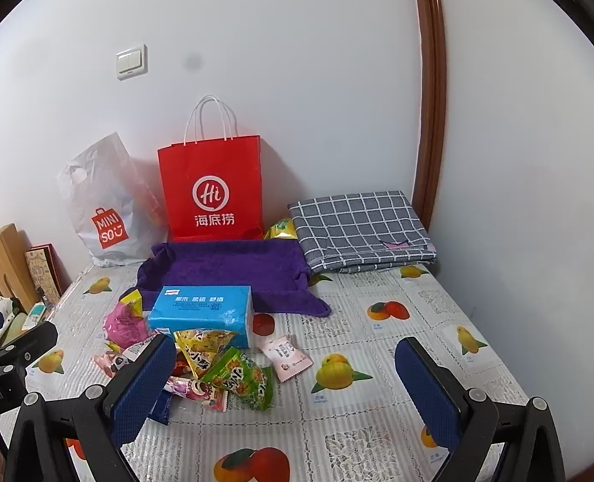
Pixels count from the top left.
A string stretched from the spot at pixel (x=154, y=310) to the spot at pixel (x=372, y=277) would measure 42.9 centimeters.
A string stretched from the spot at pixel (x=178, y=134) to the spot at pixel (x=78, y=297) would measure 47.1 centimeters.
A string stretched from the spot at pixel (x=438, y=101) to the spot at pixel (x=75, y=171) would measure 91.9 centimeters.
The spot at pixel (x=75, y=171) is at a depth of 40.8 centimeters.
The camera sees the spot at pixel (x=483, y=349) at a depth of 33.3 centimeters.
